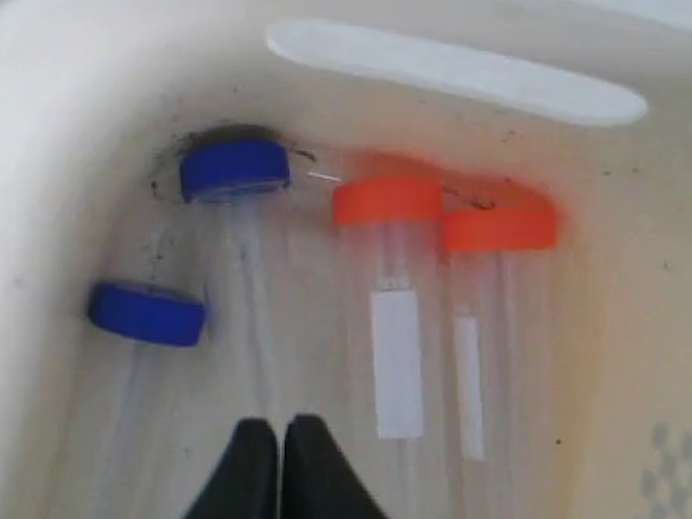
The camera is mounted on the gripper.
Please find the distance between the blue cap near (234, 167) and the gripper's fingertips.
12.6 centimetres
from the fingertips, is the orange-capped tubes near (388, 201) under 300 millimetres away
Yep
